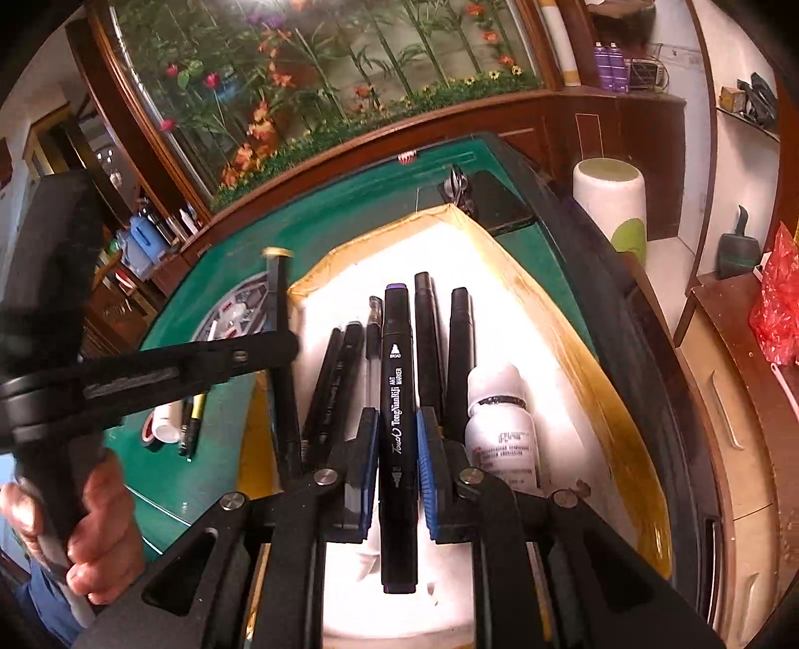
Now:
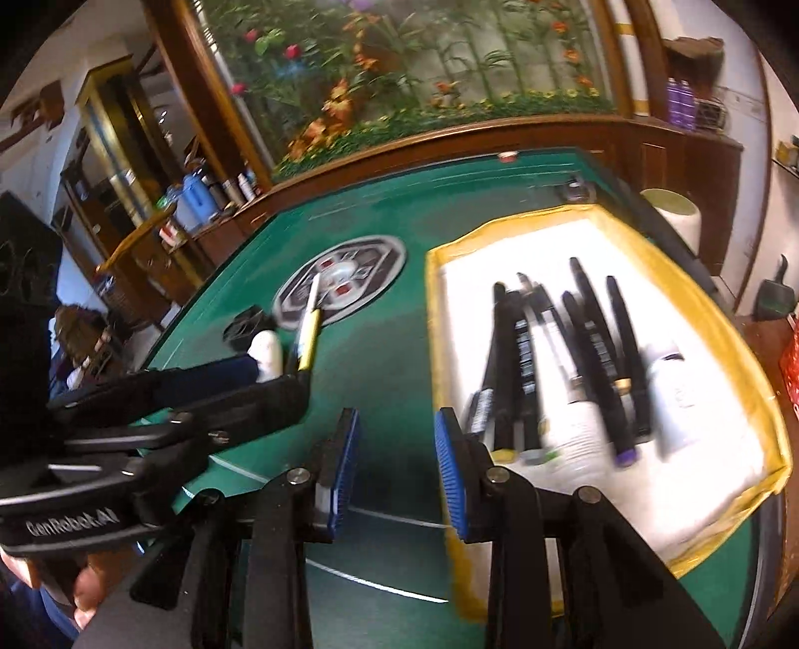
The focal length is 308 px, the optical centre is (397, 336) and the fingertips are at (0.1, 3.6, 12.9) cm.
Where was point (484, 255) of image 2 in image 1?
[335, 285]
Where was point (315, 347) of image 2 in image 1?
[205, 396]
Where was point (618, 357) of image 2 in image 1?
[442, 395]
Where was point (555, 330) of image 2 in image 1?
[379, 368]
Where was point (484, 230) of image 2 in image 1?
[330, 260]
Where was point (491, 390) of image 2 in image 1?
[307, 440]
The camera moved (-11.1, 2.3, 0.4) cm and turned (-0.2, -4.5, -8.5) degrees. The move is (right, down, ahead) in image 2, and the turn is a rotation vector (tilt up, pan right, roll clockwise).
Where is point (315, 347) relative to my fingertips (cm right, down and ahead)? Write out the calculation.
Match in image 1: (205, 396)
Lens distortion: too large to triangulate
Estimated depth: about 29.7 cm
Right of the camera: about -8.2 cm
Down from the camera: about 1.1 cm
Offset = (right, down, depth) - fingertips = (-8.2, 1.1, 29.7) - (0.1, 3.6, 12.9) = (-8.3, -2.5, 16.8) cm
Between the fingers? no
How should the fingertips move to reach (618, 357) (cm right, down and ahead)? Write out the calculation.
Match in image 1: (442, 395)
Lens distortion: too large to triangulate
Estimated depth: about 15.9 cm
Right of the camera: about 14.1 cm
Down from the camera: about 1.4 cm
Offset = (right, down, depth) - fingertips = (14.1, 1.4, 15.9) - (0.1, 3.6, 12.9) = (14.0, -2.2, 3.0) cm
Between the fingers? no
